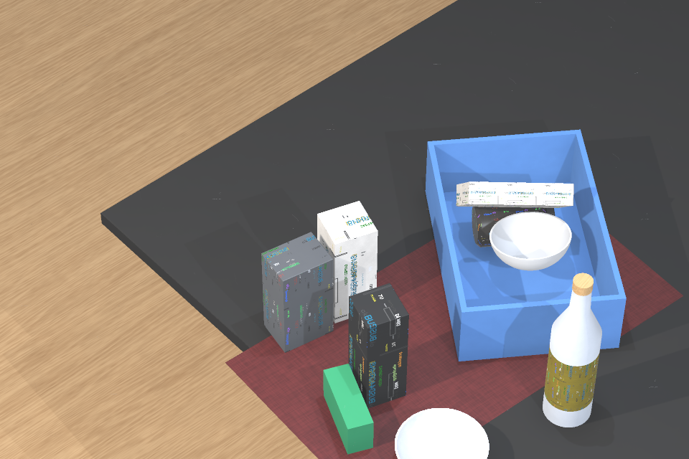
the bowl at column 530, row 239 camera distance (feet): 11
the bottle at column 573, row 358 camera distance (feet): 10
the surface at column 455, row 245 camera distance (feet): 12
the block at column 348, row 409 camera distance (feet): 11
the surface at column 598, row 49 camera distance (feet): 13
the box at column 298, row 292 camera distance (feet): 11
